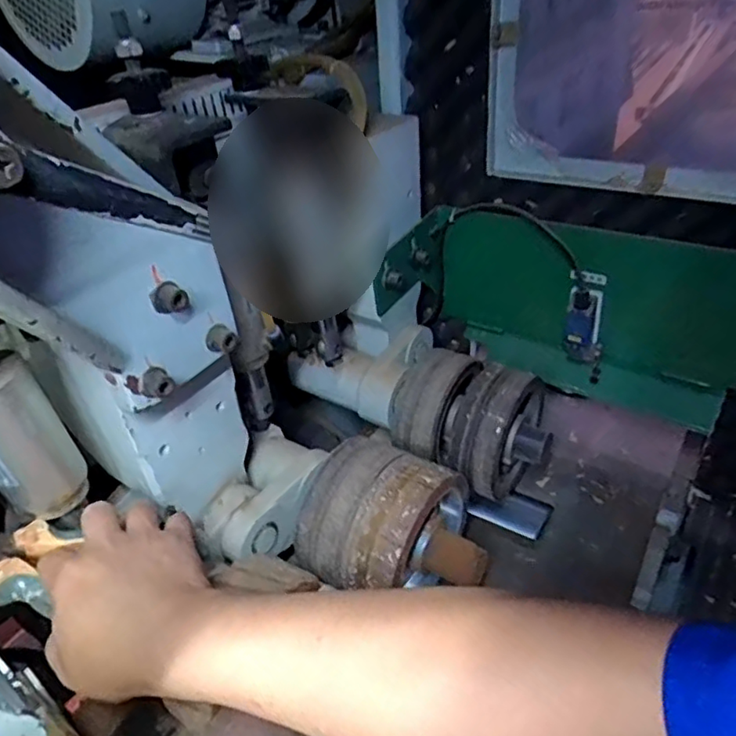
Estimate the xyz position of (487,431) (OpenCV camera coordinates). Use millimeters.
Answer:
(116, 61, 563)

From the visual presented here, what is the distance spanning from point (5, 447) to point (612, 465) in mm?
626

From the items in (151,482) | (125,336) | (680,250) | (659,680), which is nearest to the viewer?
(659,680)

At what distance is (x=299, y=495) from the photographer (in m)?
0.534

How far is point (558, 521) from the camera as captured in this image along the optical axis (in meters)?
0.655

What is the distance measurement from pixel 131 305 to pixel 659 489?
1.979 ft

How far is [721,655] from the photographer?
0.213 meters

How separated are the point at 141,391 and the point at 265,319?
0.497ft

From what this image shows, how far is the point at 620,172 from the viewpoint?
1.941ft

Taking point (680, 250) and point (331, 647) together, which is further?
point (680, 250)

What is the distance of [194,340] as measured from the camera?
415 mm

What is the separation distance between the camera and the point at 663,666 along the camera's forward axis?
22.6 centimetres

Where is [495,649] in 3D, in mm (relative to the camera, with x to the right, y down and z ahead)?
(54, 119, 245)

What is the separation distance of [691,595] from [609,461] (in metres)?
0.164

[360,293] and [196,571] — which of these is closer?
[196,571]

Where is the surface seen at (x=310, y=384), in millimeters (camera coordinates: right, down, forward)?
(-71, 20, 715)

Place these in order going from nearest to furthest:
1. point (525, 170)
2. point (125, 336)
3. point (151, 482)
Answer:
point (125, 336) → point (151, 482) → point (525, 170)

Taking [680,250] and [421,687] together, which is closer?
[421,687]

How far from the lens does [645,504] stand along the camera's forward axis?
65.9 centimetres

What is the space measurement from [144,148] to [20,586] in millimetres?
305

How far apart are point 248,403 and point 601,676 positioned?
420 millimetres

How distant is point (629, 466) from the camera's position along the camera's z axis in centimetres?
69.8

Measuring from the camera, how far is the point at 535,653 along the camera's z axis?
0.777 ft
